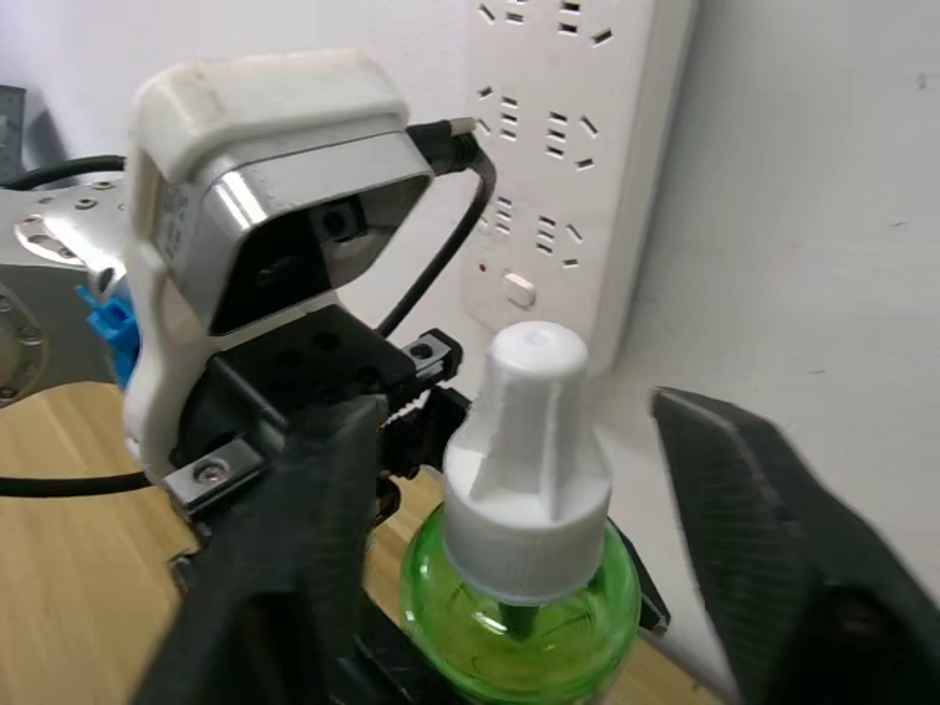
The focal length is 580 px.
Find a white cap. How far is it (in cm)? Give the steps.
Position in the image: (526, 500)
Opposite edges: (527, 323), (527, 604)
Size in the image = 604 − 323 = 281 px
True size ≈ 4.5 cm
Distance = focal length × true size / size in the image = 580 × 4.5 / 281 = 9.3 cm
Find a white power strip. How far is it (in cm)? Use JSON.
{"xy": [573, 81], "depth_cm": 19.7}
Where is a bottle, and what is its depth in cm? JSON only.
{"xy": [520, 583], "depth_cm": 9.0}
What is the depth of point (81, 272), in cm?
16.3
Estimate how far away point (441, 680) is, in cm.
9.4
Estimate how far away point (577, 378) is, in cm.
8.5
